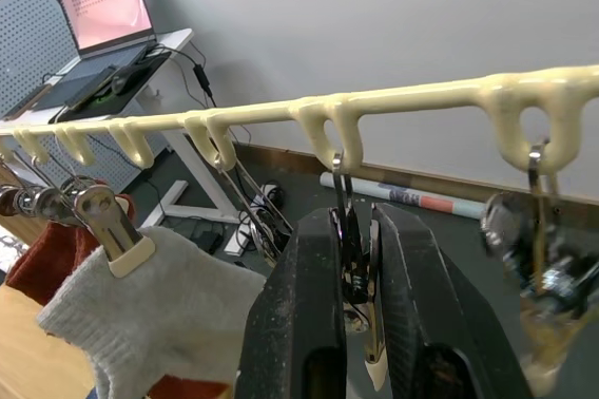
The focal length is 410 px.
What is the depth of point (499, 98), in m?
0.080
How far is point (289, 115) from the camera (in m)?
0.103
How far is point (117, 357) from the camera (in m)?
0.186
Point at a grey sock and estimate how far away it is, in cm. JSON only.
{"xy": [168, 319], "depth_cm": 20.7}
